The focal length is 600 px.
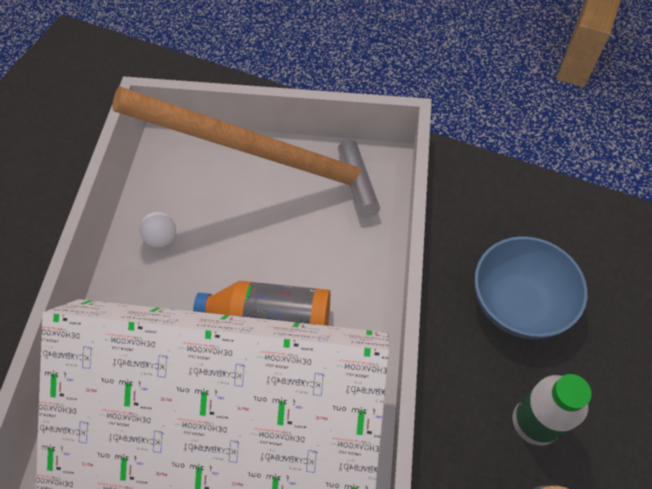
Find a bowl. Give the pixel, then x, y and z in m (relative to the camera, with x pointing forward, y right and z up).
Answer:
(530, 288), at (0.694, 0.237, -0.051)

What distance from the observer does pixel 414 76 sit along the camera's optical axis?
2.098 m

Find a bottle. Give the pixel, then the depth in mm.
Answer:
(552, 408), 537 mm

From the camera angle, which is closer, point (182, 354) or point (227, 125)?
point (182, 354)

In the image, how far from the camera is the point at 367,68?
2.124 meters

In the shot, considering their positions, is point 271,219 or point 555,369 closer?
point 555,369

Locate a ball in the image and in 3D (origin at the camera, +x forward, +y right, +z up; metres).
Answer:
(157, 229), at (0.704, -0.198, 0.018)

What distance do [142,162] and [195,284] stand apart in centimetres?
20.3

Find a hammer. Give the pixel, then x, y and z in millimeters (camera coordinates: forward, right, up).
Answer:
(255, 144), at (656, -77, 110)

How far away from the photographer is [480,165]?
0.786 metres

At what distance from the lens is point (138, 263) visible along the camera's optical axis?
2.386 feet

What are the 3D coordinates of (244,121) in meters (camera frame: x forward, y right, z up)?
(0.807, -0.110, 0.167)

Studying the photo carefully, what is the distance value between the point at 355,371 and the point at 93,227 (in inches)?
15.12

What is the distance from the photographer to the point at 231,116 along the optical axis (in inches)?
31.61

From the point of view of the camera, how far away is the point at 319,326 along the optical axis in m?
0.568

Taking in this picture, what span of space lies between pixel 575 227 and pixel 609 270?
66 millimetres

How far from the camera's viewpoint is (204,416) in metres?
0.526

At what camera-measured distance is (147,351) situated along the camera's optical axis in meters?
0.526

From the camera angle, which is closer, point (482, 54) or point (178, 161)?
point (178, 161)

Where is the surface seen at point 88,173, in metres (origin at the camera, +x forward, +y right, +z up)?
(0.706, -0.281, 0.084)

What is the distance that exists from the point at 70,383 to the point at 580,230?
0.595 m
